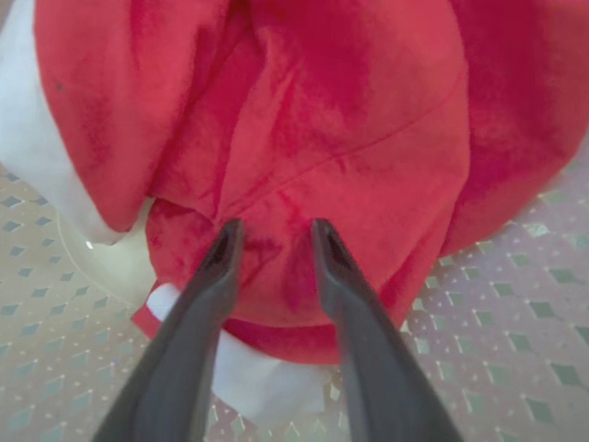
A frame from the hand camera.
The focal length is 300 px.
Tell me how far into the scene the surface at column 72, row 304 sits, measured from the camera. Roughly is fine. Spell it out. One hundred fifty-six millimetres
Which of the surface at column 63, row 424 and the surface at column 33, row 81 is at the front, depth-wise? The surface at column 33, row 81
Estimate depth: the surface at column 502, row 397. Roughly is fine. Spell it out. Ninety-seven millimetres
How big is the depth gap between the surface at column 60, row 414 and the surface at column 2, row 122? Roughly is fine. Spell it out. Thirty-two millimetres
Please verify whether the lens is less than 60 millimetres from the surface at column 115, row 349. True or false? False
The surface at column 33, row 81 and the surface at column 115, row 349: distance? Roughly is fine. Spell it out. One hundred thirty-five millimetres
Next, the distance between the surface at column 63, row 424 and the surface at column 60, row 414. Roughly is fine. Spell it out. Five millimetres
